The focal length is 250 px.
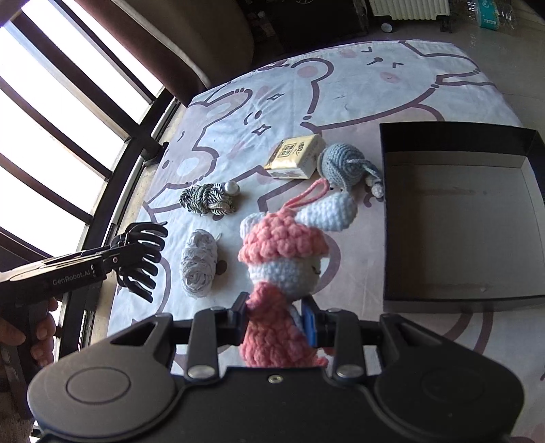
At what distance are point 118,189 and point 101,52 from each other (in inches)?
16.98

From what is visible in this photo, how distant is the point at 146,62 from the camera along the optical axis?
486 mm

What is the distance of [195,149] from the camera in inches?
18.56

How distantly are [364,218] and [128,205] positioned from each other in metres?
0.634

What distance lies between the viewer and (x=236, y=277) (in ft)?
0.977

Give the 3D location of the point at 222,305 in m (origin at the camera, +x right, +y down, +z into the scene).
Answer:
(-0.066, 0.082, 0.290)

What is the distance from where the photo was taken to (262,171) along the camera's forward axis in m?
0.354

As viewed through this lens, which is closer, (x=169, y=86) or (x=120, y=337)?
(x=120, y=337)

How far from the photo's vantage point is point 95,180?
507 mm

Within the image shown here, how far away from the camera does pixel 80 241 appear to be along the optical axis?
0.458 metres

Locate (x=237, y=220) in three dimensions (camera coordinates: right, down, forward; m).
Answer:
(-0.053, -0.021, 0.334)

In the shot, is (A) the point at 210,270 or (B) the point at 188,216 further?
(B) the point at 188,216

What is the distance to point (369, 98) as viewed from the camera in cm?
33.6

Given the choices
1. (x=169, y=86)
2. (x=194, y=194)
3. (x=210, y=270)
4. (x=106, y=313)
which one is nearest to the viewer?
(x=210, y=270)

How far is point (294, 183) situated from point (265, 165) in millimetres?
46

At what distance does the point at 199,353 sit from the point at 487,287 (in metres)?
0.247

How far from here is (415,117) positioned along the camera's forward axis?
28.8 cm
